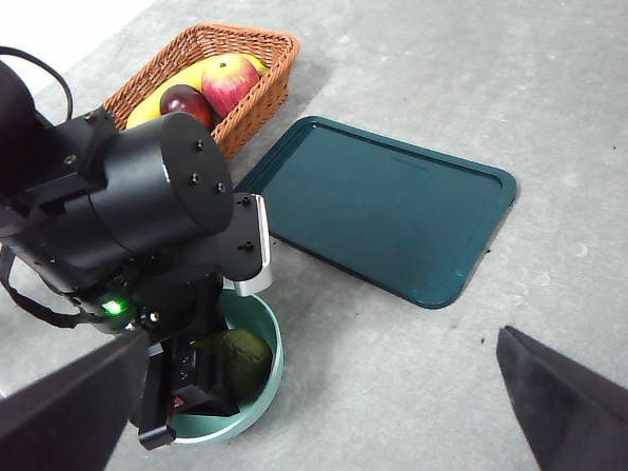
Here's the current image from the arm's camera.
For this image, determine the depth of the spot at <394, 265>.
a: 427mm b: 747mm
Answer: a
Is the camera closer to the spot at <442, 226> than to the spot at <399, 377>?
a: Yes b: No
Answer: b
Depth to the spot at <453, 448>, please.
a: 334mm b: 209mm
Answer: a
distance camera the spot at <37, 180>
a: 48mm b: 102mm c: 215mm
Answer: c
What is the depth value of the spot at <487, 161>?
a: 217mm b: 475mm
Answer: b
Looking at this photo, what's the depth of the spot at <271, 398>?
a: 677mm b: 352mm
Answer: b
